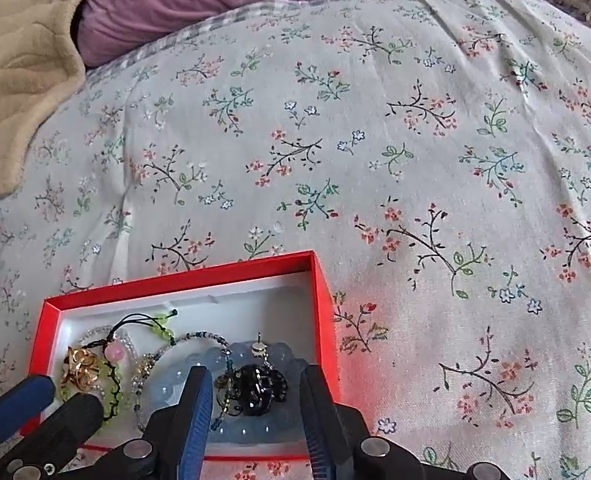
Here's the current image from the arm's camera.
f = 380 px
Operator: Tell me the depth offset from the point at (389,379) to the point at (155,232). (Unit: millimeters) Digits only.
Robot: 105
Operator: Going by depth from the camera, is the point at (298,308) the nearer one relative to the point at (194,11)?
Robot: Yes
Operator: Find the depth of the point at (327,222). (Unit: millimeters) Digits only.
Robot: 243
